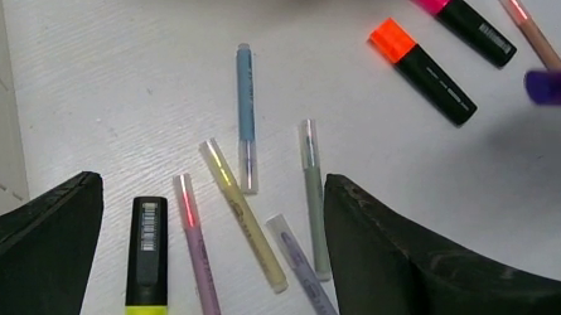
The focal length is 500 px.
**Quick check: width of the orange-capped highlighter?
A) 1.0 inches
B) 0.6 inches**
A) 1.0 inches

**Need depth of the orange-capped highlighter from the camera.
A) 8.7 inches
B) 16.0 inches
C) 54.1 inches
D) 29.4 inches**
B) 16.0 inches

**How long is the orange-capped highlighter please?
A) 1.4 inches
B) 4.1 inches
C) 2.4 inches**
B) 4.1 inches

